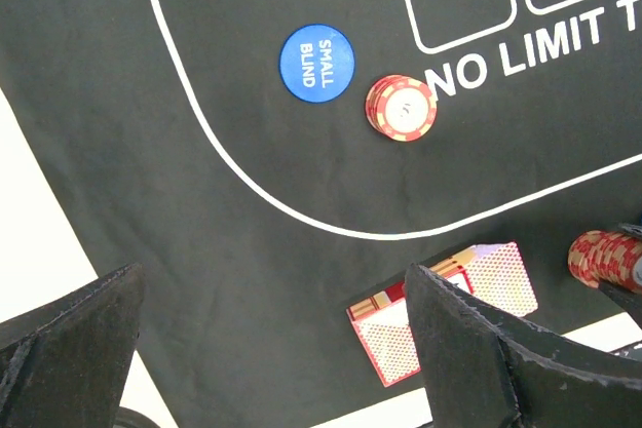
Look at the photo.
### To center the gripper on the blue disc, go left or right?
right

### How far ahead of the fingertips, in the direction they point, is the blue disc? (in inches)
approximately 7.0 in

